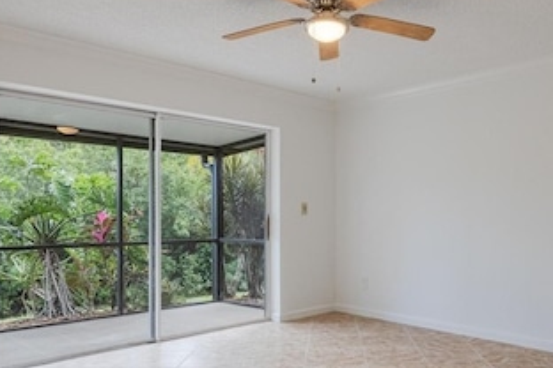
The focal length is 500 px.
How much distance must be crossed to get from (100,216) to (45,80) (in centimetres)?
215

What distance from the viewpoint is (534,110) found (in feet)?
13.4

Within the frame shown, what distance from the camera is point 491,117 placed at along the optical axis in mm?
4380

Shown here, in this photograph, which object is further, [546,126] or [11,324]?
[11,324]

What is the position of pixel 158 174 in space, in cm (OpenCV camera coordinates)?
(-103, -7, 475)

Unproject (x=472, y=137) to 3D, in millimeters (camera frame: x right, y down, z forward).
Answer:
(1859, -437, 4526)

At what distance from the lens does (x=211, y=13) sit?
335cm

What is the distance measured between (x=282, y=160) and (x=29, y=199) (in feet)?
8.64

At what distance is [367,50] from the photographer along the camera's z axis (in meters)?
3.93

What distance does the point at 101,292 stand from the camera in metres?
5.95

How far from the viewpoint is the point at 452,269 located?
15.1ft

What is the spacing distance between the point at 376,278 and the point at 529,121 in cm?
227

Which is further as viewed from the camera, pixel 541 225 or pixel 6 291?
pixel 6 291

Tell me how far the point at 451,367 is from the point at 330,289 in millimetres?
2292

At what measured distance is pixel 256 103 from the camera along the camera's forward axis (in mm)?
5142

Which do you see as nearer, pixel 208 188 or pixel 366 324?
pixel 366 324

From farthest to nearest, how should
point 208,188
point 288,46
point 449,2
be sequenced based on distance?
point 208,188 → point 288,46 → point 449,2

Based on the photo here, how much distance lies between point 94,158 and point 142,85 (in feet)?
5.36

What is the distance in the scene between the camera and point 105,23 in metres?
3.64

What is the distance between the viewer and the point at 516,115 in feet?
13.8

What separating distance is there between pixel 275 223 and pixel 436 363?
7.60ft

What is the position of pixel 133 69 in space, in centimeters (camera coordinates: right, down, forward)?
(-114, -92, 439)

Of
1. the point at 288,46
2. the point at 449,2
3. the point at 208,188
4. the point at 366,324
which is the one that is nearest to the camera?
the point at 449,2
